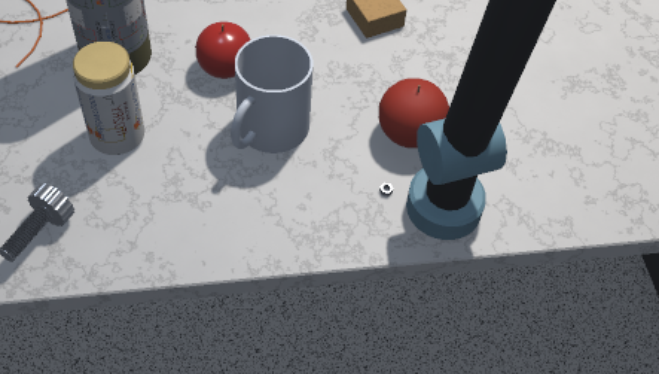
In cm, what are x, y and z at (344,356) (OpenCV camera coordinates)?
(2.5, 29.7, 156.2)

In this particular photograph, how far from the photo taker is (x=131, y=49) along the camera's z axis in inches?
40.63

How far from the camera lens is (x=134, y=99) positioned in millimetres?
944

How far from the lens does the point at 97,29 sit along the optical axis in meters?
0.988

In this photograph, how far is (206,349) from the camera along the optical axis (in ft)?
5.100

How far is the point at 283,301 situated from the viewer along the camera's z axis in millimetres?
1616

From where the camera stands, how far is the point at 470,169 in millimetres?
864

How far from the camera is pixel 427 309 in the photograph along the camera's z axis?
1.624 m

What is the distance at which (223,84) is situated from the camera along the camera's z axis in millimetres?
1066

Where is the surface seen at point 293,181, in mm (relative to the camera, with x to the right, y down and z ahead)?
(-40, -7, 990)

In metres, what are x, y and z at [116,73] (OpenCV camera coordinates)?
(-0.220, -0.117, 0.897)

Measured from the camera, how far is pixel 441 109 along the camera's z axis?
3.210 ft
